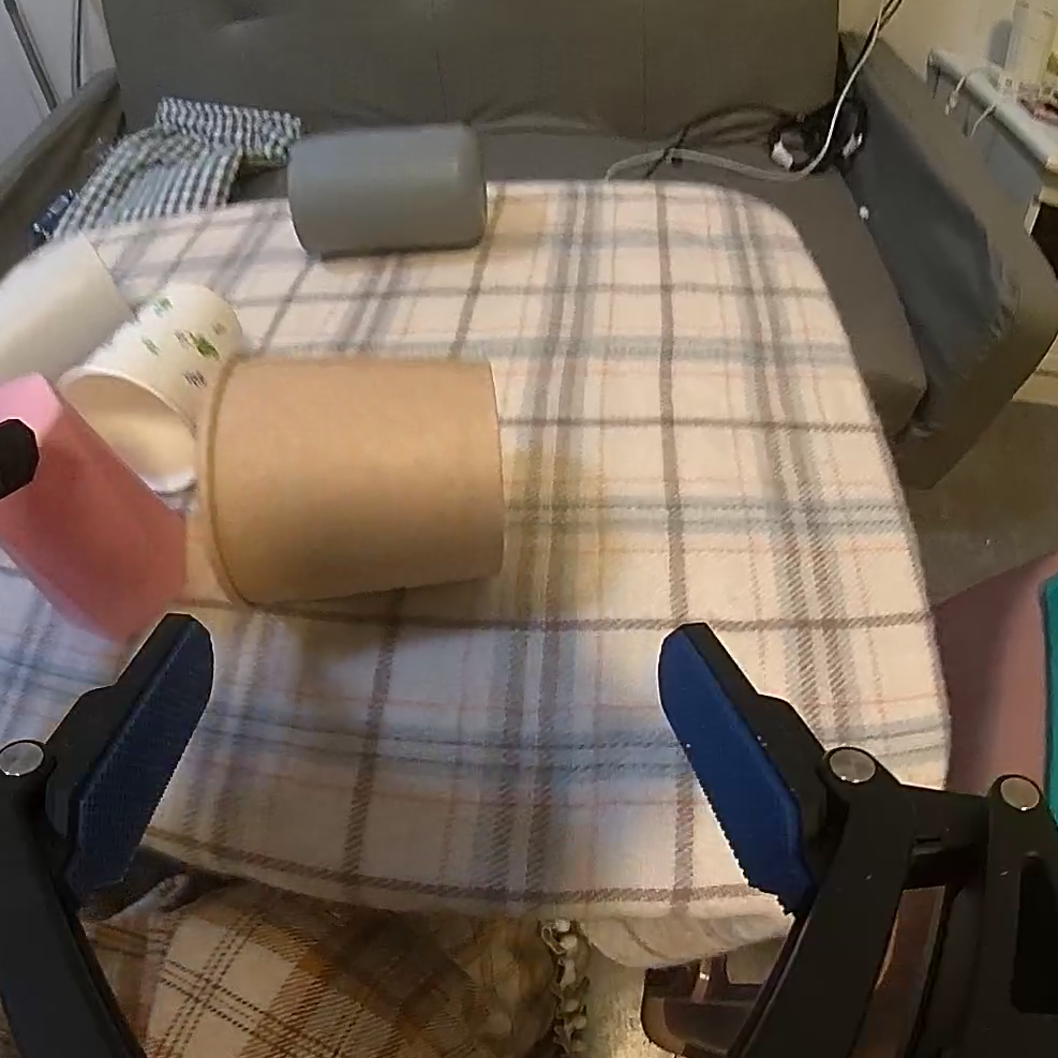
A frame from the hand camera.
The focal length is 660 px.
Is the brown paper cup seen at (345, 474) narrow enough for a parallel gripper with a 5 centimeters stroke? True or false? False.
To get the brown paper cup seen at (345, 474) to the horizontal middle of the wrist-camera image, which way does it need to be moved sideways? Right.
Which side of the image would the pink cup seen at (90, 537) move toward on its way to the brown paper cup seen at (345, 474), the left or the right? Right.
